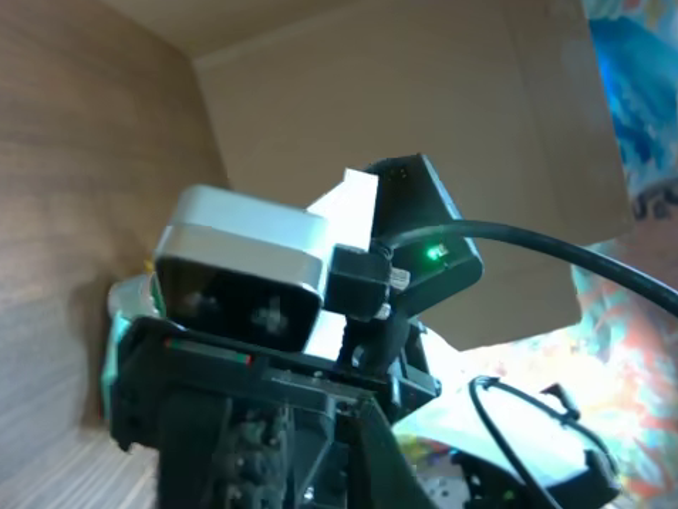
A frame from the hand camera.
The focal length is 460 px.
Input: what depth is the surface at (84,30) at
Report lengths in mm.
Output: Approximately 579 mm.
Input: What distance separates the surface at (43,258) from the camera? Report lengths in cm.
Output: Approximately 43 cm.
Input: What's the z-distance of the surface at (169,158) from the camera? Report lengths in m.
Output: Approximately 0.72 m.
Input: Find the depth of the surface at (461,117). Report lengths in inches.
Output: Approximately 35 in.
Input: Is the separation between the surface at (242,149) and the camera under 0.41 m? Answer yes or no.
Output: No.
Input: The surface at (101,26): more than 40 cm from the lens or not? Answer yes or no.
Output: Yes.
